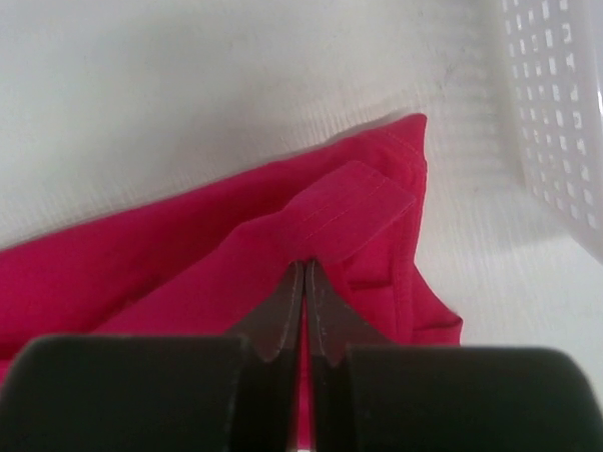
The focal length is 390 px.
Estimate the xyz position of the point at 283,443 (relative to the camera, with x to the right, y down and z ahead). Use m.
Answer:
(-0.003, 0.038, 0.068)

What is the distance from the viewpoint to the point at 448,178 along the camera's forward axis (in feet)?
0.74

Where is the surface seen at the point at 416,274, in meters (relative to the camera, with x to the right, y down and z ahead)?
(0.070, 0.029, 0.235)

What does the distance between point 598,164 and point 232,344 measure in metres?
0.13

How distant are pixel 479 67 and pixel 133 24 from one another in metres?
0.18

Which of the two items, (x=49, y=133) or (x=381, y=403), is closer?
(x=381, y=403)

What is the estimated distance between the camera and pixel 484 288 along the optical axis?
24.5 cm

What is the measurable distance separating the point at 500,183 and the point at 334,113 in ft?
0.35

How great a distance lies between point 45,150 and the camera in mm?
208

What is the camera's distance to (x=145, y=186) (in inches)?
8.56

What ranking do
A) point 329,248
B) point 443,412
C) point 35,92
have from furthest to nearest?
point 35,92
point 329,248
point 443,412

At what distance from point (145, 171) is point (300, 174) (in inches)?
3.37

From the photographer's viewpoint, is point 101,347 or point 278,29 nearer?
point 101,347

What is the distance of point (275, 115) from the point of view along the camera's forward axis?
21.3 cm

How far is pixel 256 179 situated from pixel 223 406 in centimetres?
18.6

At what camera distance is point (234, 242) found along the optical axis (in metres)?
0.18

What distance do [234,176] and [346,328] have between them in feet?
0.48

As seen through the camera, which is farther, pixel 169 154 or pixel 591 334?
pixel 591 334

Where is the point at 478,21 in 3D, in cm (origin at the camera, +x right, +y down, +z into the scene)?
(9.4, -10.9, 20.5)

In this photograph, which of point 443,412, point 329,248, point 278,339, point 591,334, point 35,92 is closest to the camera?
point 443,412

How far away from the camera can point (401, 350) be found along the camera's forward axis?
0.03 meters

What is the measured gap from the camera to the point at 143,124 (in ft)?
0.69

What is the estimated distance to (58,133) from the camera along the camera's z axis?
8.14 inches
